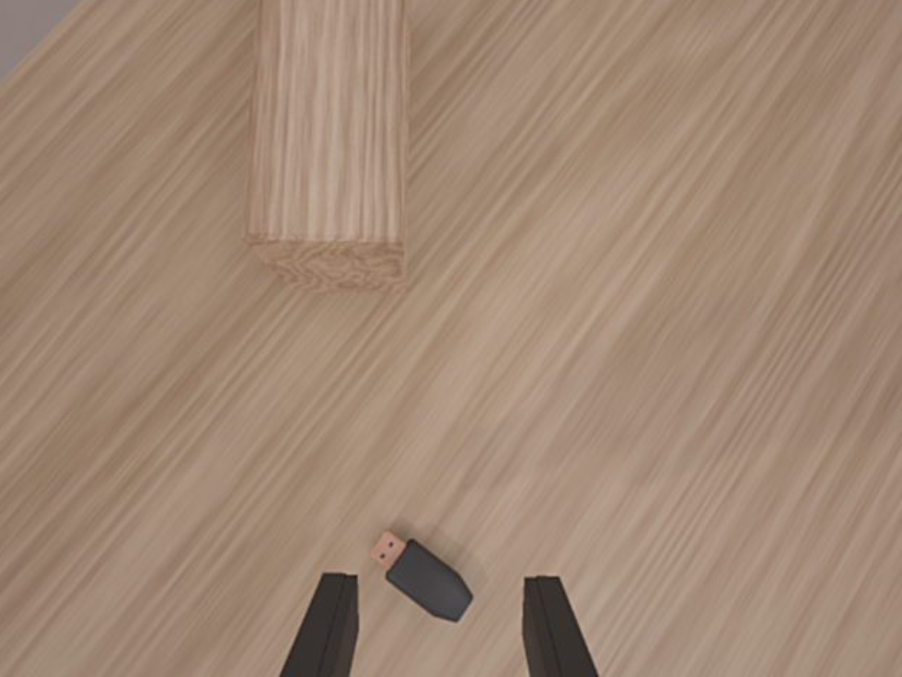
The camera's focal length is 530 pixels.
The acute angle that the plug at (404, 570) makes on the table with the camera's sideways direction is 36 degrees.
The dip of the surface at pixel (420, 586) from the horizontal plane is 1 degree.
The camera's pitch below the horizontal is 81 degrees.
